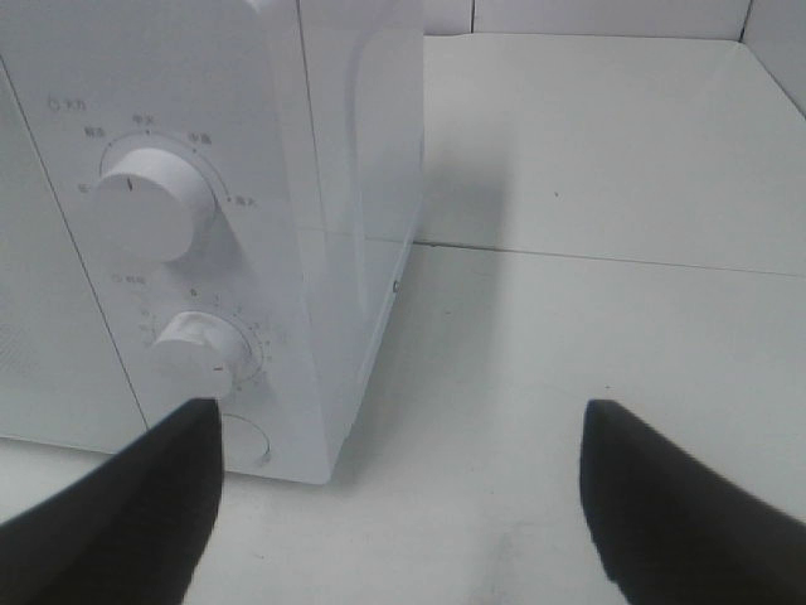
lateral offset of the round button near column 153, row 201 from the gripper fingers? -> That's 3.2 inches left.
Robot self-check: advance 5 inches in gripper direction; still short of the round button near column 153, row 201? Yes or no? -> No.
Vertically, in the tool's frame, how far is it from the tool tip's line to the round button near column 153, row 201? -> A correction of 0.8 inches up.
